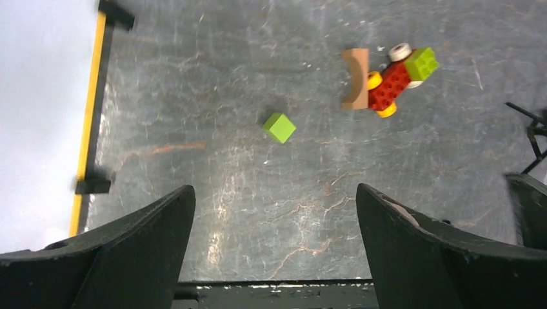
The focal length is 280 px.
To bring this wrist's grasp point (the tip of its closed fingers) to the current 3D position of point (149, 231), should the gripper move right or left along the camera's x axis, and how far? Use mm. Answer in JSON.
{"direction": "left", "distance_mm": 42}

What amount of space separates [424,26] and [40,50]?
46.2 centimetres

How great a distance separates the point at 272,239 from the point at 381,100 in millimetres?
236

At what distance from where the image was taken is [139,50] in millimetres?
269

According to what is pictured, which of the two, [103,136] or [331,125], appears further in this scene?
[331,125]

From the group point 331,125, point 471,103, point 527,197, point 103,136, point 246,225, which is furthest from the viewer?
point 471,103

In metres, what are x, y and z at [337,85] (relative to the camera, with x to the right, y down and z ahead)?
(0.079, -0.093, 0.369)

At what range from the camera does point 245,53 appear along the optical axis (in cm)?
31.1

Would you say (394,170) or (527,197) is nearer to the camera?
(527,197)

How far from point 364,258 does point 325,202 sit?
0.443ft

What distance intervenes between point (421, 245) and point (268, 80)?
0.911 feet

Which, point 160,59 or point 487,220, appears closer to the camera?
point 160,59

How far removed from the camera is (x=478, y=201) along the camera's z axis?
1.837ft

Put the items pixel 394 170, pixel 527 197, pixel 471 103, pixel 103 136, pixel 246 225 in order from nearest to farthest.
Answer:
pixel 527 197, pixel 103 136, pixel 246 225, pixel 394 170, pixel 471 103

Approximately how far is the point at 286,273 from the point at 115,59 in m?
0.331

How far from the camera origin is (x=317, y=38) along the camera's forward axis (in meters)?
0.345

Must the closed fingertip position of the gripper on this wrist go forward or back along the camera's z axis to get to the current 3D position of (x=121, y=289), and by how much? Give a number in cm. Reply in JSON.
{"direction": "back", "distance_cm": 7.1}

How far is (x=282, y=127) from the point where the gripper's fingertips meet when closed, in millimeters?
178

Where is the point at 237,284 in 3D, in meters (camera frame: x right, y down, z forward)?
(-0.052, 0.169, 0.362)

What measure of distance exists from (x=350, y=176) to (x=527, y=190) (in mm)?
222

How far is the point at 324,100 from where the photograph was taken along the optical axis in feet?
1.197

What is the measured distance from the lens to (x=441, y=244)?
0.072m

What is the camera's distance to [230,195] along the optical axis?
13.17 inches

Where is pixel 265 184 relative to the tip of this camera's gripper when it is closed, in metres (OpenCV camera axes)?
(-0.014, 0.018, 0.202)

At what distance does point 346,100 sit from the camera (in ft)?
1.223

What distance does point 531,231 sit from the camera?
0.690 feet

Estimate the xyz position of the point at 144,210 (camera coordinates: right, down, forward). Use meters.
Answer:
(-0.051, 0.021, 0.106)
